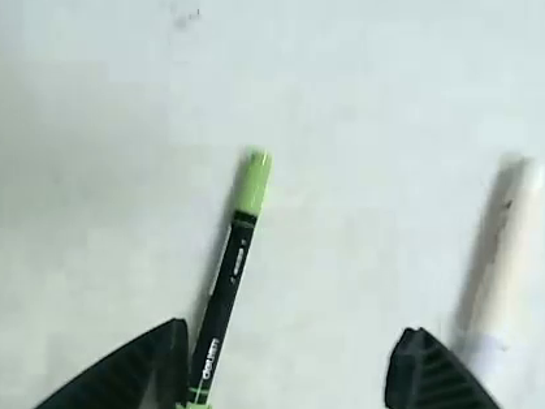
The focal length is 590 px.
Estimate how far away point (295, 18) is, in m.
0.244
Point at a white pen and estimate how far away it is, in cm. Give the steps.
Location: (514, 219)
Edge pixels: (480, 266), (524, 274)
Span in the image = sqrt((524 - 480)^2 + (274 - 266)^2) = 45 px
Real span ≈ 1.7 cm
Distance from the camera = focal length * real span / span in the image = 590 * 1.7 / 45 = 22.3 cm
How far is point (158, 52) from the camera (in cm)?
24.4
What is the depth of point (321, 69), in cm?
24.3
